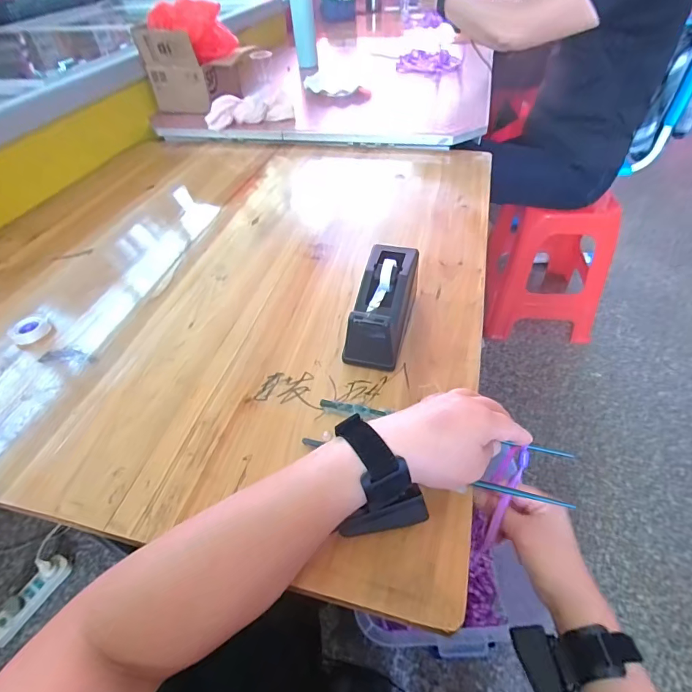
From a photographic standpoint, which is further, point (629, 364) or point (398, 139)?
point (629, 364)

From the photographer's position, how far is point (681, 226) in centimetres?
190.3

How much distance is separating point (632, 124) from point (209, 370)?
3.750 ft

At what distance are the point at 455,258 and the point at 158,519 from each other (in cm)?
49.0

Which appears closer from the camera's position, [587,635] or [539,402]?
[587,635]

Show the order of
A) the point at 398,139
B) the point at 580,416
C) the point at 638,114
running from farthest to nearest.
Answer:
1. the point at 580,416
2. the point at 638,114
3. the point at 398,139

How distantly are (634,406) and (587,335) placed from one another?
0.879 feet

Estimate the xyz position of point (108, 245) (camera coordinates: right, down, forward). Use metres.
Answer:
(-0.395, -0.168, 0.687)

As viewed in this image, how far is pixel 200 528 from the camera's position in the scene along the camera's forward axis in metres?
0.282

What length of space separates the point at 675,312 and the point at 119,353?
1730mm

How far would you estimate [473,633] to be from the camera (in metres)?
0.670

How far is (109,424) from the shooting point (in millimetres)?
427

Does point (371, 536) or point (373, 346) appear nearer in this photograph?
point (371, 536)

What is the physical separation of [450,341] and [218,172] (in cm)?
67.6

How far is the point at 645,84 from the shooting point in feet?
3.107

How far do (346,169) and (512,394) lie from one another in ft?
2.802

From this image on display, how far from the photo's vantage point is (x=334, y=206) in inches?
28.80

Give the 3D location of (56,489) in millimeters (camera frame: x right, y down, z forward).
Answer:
(-267, 132, 380)

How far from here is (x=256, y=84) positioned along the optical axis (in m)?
1.246

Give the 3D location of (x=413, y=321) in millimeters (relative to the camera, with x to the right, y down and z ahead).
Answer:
(84, -30, 512)

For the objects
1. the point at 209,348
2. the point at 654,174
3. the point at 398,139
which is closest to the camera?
the point at 209,348

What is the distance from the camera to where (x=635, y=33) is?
2.908 ft

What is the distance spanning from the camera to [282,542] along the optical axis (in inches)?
10.78
